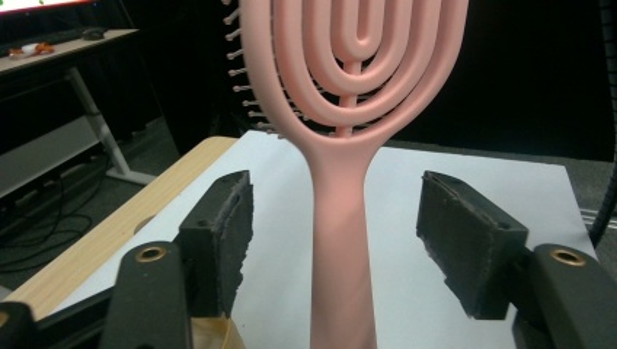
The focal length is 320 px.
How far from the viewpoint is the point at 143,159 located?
1904 mm

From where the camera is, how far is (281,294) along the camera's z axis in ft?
1.020

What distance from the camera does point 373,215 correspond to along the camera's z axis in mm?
388

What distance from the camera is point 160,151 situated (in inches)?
76.81

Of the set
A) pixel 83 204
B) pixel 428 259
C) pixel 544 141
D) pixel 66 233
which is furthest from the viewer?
pixel 83 204

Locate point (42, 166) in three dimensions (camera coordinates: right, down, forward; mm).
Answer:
(-1223, -34, 1447)

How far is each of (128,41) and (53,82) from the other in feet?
1.749

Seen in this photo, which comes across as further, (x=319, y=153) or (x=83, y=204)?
(x=83, y=204)

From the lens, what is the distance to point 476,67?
0.755 metres

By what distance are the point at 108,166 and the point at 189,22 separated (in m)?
1.037

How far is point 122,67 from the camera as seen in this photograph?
1901 millimetres

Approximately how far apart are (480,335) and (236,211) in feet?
0.893

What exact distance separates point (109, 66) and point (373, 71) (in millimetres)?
2147

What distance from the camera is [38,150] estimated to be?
1.416 metres

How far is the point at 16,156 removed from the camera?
134.7 cm

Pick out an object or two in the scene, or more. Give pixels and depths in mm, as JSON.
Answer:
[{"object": "brush handle", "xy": [342, 240], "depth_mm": 114}]

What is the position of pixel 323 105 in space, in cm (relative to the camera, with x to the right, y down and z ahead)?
(0.6, -2.3, 10.5)

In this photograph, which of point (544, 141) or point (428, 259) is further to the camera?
point (544, 141)
